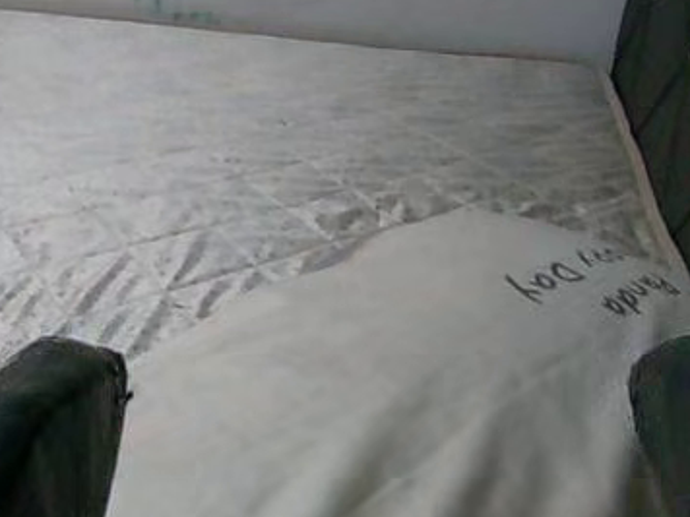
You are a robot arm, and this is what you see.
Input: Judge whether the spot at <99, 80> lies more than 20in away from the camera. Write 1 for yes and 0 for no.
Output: 1
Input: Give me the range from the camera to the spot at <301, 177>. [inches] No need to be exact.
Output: 37in
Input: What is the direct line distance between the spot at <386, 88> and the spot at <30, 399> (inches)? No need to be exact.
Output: 45in
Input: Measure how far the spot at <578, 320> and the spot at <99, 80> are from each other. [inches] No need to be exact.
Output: 36in
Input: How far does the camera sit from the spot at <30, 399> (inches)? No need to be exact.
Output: 3in
